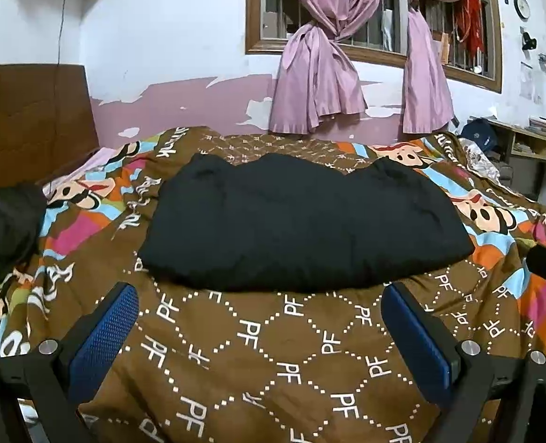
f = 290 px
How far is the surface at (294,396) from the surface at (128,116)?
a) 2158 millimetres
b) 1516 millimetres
b
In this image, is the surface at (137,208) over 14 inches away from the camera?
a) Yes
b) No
a
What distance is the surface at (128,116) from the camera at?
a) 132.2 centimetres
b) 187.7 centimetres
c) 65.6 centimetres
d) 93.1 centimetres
a
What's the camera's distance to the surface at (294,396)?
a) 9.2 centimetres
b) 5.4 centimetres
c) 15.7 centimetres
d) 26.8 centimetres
d
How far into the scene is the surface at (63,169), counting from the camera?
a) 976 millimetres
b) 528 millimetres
a
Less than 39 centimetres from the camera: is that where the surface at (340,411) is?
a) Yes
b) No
a
